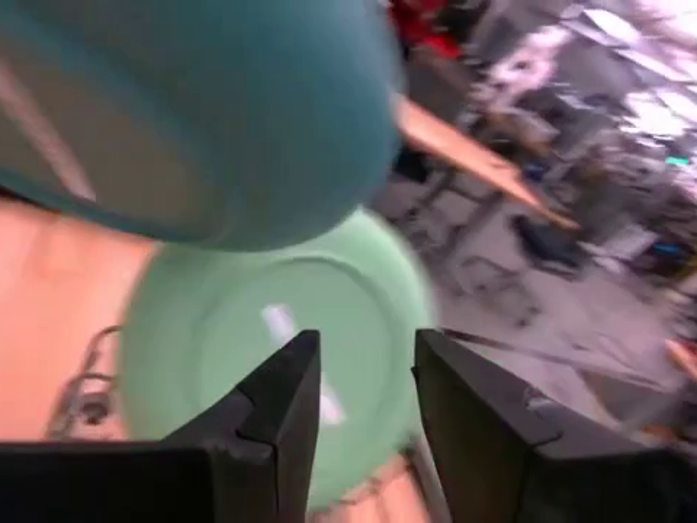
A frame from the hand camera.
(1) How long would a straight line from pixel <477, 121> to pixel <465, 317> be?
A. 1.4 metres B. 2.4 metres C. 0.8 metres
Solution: A
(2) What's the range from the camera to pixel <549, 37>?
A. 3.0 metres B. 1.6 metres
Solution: A
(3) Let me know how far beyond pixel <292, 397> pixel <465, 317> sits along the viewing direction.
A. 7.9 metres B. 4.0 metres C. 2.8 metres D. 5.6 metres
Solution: C
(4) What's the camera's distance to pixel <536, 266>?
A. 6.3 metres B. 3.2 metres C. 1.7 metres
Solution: B
